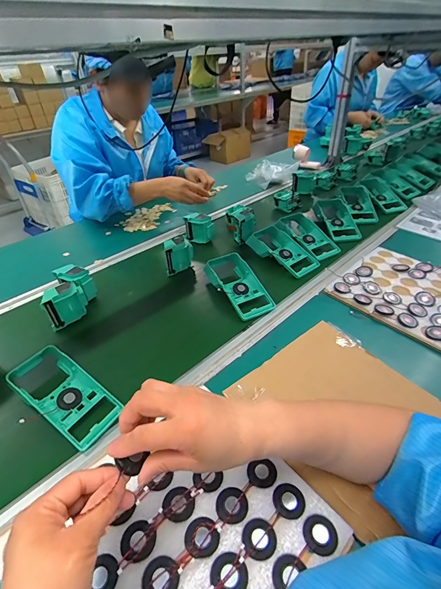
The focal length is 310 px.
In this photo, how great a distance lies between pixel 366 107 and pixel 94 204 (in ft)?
6.539

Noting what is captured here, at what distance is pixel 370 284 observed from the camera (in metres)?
0.687

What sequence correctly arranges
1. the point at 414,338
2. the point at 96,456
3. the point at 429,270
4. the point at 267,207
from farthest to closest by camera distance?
the point at 267,207, the point at 429,270, the point at 414,338, the point at 96,456

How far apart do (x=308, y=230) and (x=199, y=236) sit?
0.321m

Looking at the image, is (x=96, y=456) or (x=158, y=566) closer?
(x=158, y=566)

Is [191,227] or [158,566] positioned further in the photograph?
[191,227]

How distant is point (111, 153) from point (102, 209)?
0.725 ft

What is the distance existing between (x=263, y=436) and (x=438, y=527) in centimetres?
16.0

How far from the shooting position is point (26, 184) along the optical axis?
2.349 meters

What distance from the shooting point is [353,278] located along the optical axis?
2.322 feet

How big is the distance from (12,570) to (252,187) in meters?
1.246

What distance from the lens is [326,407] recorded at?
1.095 ft

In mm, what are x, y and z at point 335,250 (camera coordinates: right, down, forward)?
(303, -116, 823)

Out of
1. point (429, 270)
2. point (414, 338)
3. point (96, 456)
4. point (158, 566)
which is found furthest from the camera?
point (429, 270)

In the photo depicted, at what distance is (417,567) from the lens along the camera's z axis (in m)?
0.238

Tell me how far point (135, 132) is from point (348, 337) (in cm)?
99.2

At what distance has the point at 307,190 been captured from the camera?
4.016ft

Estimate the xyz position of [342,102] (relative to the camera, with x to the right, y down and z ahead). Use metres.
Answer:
(0.528, -0.833, 1.352)

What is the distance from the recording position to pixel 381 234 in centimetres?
96.2

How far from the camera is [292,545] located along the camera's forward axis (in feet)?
1.020

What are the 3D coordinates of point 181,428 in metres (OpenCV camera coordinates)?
(-0.031, 0.108, 0.250)

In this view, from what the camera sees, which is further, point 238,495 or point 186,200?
point 186,200

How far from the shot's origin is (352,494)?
0.375 meters
